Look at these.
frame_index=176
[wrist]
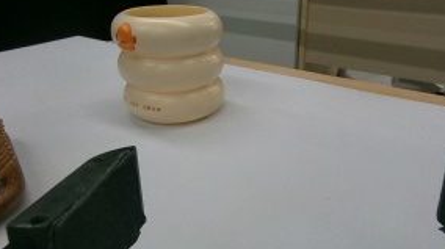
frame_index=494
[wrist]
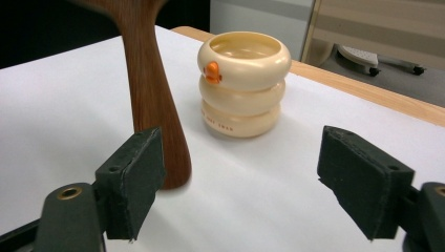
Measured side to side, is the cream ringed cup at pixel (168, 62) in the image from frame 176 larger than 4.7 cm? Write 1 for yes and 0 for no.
1
